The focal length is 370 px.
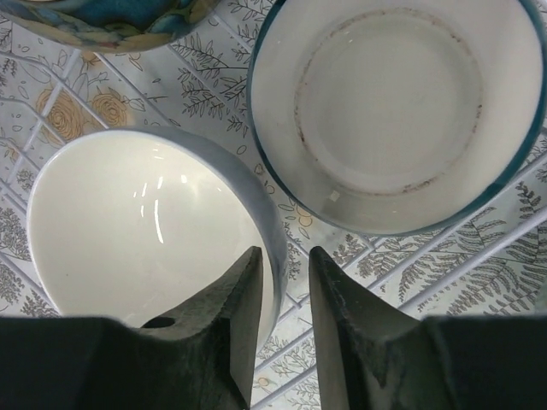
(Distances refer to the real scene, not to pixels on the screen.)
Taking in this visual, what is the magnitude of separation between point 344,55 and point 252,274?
0.072 metres

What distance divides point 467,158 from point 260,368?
0.744ft

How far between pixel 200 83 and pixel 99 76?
7.0cm

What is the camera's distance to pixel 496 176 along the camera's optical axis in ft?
0.385

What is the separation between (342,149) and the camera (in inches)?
4.67

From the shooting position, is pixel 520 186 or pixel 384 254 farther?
pixel 384 254

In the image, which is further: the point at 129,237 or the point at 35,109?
the point at 35,109

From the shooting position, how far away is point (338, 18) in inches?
4.27

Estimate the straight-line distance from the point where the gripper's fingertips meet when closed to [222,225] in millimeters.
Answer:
67

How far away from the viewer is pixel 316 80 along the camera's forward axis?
0.114 meters

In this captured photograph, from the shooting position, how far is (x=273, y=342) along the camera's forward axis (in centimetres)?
26.5

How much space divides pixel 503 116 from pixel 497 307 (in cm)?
14.9

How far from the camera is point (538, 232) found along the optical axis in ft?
0.627

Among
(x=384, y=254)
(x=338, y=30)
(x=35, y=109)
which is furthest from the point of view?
(x=35, y=109)

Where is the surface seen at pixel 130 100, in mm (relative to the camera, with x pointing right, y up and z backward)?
(-90, 66, -236)

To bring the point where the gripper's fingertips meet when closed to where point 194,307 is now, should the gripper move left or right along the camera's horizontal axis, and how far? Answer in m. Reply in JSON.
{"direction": "left", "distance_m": 0.023}

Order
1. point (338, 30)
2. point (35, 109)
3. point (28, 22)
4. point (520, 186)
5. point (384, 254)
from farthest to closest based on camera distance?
point (35, 109), point (384, 254), point (520, 186), point (28, 22), point (338, 30)

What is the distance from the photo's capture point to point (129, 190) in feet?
0.637

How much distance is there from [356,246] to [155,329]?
16.9cm

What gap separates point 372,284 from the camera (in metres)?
0.229

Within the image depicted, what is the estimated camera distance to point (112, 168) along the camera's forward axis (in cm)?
17.7

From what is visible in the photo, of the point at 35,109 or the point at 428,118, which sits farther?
the point at 35,109

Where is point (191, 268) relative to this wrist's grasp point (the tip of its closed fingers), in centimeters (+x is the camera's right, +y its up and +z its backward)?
(-5.2, -1.7, -6.5)

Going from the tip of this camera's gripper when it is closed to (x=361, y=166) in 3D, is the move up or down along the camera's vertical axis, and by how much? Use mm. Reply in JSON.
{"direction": "up", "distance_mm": 33}

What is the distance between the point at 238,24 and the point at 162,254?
134 mm

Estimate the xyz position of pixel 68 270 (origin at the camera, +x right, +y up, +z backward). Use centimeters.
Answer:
(-9.7, -3.1, -17.8)

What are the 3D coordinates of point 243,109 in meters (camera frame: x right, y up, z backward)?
(-0.018, 0.055, -0.217)
